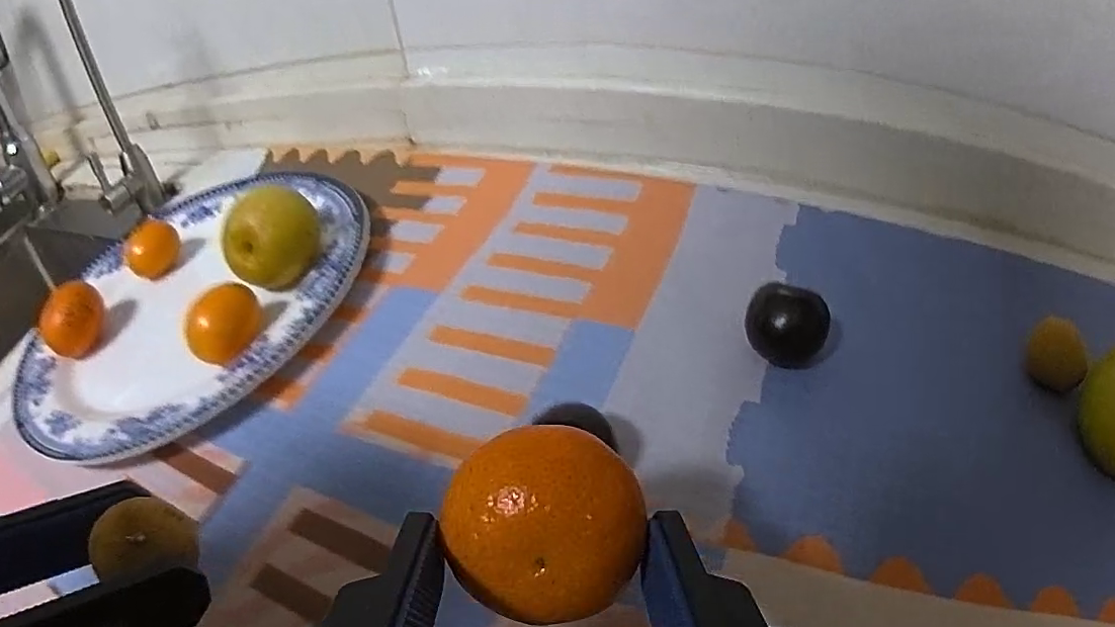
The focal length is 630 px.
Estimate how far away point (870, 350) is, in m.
0.21
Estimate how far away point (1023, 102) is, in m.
0.22
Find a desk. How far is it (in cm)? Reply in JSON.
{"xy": [936, 453], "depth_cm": 17.6}
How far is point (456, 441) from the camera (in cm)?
20.8
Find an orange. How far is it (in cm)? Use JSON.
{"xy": [543, 523], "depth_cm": 10.7}
